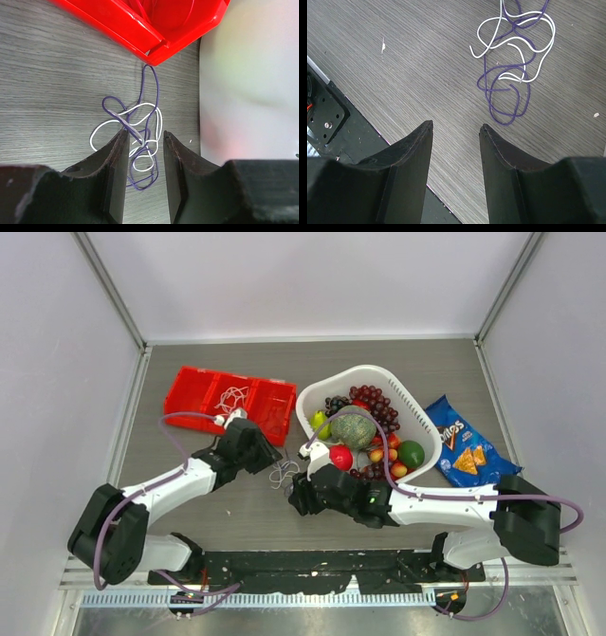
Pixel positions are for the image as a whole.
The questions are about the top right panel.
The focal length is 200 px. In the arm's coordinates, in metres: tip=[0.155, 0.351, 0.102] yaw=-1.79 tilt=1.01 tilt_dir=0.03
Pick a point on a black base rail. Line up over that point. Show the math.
Black base rail: at (318, 114)
Where the gripper would land: (482, 125)
Offset right in the image ≈ -0.262 m
Offset up in the image ≈ 0.012 m
Image right, in the arm's axes = (cos(yaw), sin(yaw)) = (cos(-1.79), sin(-1.79)) = (-0.217, -0.976)
Image up, in the arm's axes = (-sin(yaw), cos(yaw)) = (0.976, -0.217)
Move = offset right × image right + offset up × image up = -0.262 × (-0.217, -0.976) + 0.012 × (0.976, -0.217) = (0.069, 0.253) m
Target = tip + move = (0.155, 0.351) + (0.069, 0.253) = (0.224, 0.604) m
Distance to move = √(0.069² + 0.253²) = 0.262 m
Lined up before the move (within 0.02 m)? 0.262 ≥ 0.02, so no
